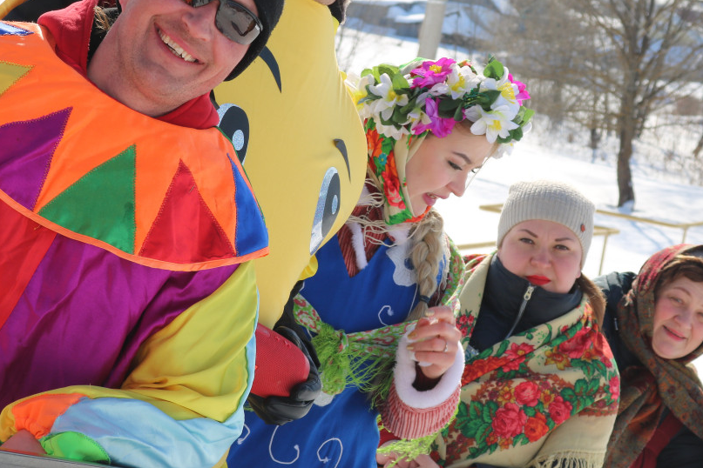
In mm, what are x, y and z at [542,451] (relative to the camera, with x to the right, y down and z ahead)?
(577, 657, 2653)

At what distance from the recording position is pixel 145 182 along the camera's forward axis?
1.37 meters

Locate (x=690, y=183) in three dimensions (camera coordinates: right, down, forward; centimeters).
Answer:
(995, -150, 2564)

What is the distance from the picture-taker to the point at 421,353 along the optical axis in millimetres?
2289

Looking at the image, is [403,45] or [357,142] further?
[403,45]

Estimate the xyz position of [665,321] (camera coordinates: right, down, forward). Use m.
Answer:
(1.16, 0.32, 3.22)

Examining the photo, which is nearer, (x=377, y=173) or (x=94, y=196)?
(x=94, y=196)

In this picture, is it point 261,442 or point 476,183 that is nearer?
point 261,442

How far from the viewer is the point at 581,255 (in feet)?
9.21

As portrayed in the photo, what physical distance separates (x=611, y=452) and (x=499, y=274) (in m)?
0.86

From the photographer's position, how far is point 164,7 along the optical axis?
143 centimetres

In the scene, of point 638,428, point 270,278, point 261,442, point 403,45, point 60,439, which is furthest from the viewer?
point 403,45

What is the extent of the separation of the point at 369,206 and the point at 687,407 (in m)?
1.59

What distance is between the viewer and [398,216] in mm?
2386

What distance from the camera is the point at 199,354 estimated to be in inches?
54.1

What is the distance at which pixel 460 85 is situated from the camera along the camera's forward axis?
252 centimetres

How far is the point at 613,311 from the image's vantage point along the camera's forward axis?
11.1ft

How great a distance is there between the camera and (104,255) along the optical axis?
1.35m

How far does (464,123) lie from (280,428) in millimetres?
971

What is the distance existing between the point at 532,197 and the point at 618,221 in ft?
52.7

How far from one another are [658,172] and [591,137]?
110 inches

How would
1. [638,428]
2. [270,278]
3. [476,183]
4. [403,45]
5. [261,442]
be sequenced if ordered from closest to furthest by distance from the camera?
[270,278]
[261,442]
[638,428]
[476,183]
[403,45]

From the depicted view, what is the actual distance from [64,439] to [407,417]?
126 centimetres
